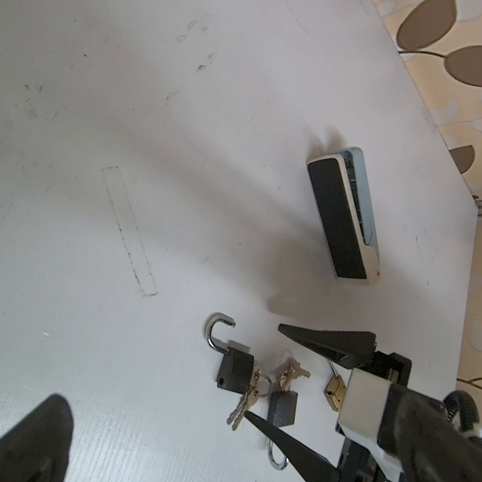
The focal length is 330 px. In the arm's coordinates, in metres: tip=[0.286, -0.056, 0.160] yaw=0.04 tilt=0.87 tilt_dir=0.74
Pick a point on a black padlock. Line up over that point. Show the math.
Black padlock: at (234, 374)
Going straight down, the gripper lands at: (69, 325)
Gap right in the image ≈ 0.126 m
Gap up in the image ≈ -0.055 m
Image right, in the arm's axes = (cos(yaw), sin(yaw)) = (cos(0.04), sin(0.04)) = (0.999, 0.040)
Image up, in the arm's axes = (-sin(yaw), cos(yaw)) = (-0.040, 0.999)
Move = gap right * image right + gap up * image up = 0.126 * (0.999, 0.040) + (-0.055) * (-0.040, 0.999) = (0.128, -0.050) m
Target = tip + move = (0.286, -0.056) + (0.128, -0.050) = (0.414, -0.106) m
Distance to move = sqrt(0.128^2 + (-0.050)^2) = 0.137 m
Lined up before the move (within 0.02 m)? 0.137 >= 0.02, so no
